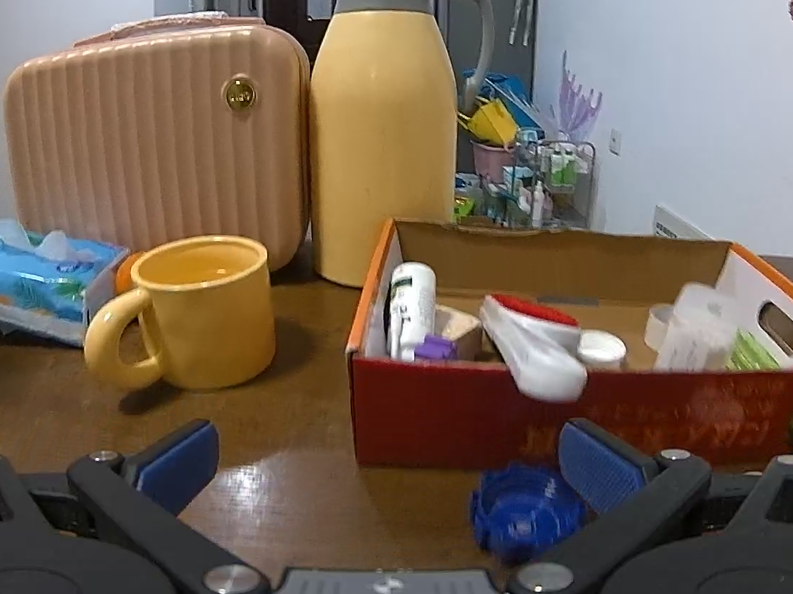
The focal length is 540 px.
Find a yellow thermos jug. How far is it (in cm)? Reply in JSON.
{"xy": [385, 122], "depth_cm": 44.0}
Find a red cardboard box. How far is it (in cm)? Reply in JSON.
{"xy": [464, 424], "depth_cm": 25.9}
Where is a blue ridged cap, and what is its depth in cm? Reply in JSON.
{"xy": [526, 513], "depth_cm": 23.7}
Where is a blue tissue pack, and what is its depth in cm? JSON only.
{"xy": [34, 280], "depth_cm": 35.3}
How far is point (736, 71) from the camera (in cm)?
101.1
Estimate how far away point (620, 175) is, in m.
1.745
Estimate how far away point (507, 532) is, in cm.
23.1
